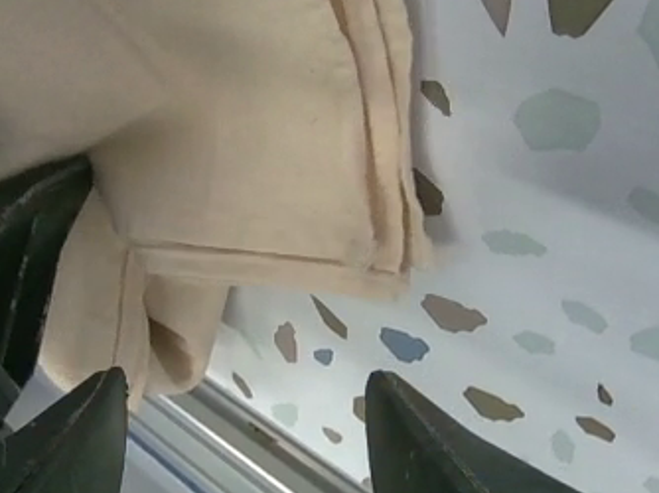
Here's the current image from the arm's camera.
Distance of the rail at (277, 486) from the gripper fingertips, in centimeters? 22 cm
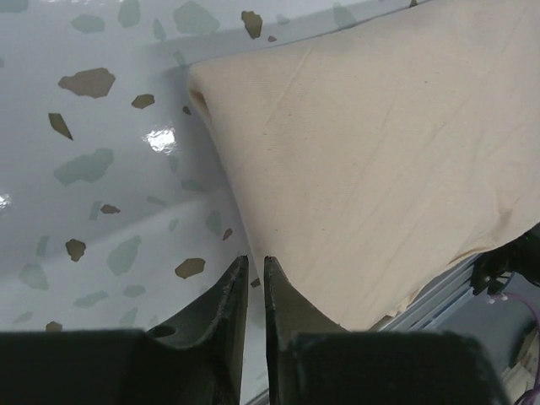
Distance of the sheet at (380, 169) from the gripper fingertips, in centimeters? 8 cm
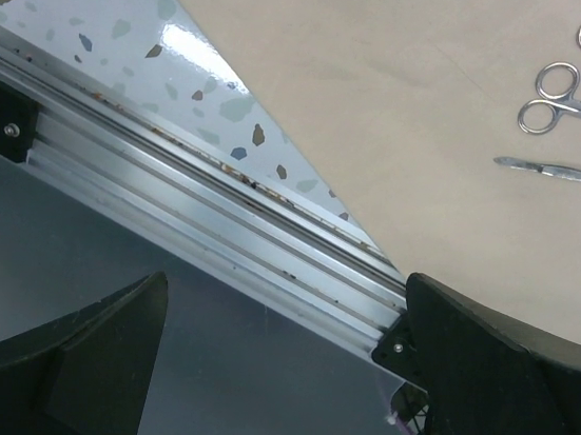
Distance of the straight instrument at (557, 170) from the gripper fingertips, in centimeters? 29 cm
